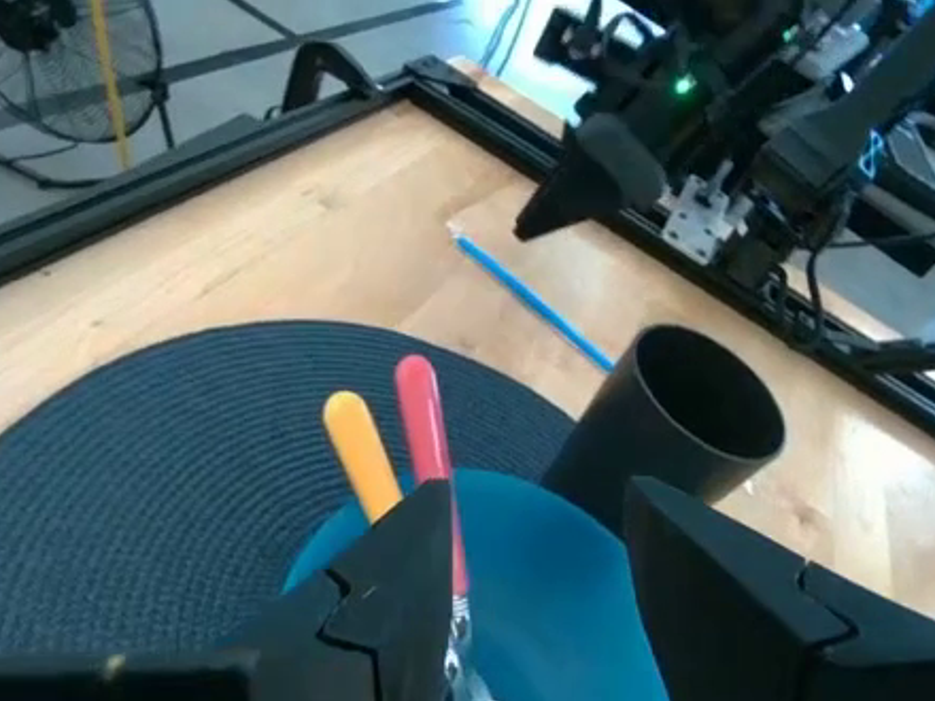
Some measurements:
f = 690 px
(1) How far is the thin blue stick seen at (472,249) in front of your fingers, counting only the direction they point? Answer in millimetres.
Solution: ~443 mm.
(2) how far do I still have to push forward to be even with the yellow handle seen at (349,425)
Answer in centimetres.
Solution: ~13.5 cm.
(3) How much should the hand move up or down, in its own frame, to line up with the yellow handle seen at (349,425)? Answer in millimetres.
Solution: Down 46 mm.
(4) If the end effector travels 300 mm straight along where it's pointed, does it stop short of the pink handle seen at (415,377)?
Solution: No.
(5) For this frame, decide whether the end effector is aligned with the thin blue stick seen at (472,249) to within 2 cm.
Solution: No.
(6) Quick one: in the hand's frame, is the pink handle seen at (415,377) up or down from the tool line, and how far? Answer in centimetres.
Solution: Down 3.6 cm.
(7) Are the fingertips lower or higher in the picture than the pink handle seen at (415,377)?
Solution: Lower.
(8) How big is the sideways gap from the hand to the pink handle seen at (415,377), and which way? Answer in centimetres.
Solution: Left 3.3 cm.
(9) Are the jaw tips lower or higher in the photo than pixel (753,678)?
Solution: Higher.
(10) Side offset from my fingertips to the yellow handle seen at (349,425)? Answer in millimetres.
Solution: Left 55 mm.
